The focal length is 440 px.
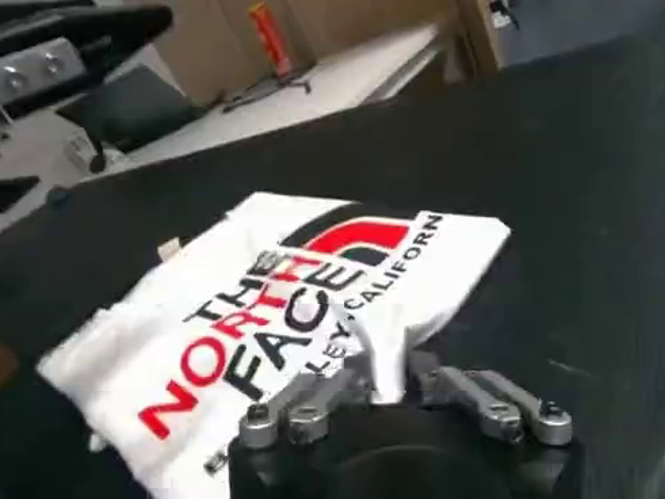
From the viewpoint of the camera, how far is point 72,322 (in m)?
0.462

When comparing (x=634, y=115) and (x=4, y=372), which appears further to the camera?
(x=4, y=372)

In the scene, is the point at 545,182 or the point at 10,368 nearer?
the point at 545,182

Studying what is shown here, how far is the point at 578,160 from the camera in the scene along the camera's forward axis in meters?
0.272

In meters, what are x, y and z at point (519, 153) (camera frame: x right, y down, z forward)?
(0.136, -0.069, 0.312)

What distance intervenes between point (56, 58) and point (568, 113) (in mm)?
325

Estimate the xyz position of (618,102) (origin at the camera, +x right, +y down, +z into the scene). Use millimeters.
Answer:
(208, -107, 304)

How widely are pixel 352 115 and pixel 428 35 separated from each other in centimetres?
49.5

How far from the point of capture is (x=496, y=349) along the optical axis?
19.0 centimetres

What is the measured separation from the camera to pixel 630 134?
26.8 centimetres

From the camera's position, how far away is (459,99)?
446mm

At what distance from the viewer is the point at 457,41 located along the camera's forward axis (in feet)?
3.656

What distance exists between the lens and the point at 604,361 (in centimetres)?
16.1

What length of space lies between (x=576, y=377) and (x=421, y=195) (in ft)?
0.627

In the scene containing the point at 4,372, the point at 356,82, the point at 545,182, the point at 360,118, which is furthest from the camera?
the point at 356,82

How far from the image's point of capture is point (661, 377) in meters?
0.145

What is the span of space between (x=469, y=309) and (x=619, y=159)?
14.1cm

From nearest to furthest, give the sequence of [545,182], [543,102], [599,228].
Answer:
[599,228]
[545,182]
[543,102]

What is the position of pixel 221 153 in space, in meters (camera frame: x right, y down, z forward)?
(-0.179, -0.155, 0.739)

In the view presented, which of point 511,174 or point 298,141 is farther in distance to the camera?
point 298,141

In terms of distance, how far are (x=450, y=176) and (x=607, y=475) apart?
23.7 cm

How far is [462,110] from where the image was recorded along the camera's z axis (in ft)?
1.377

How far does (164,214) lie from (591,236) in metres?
0.525
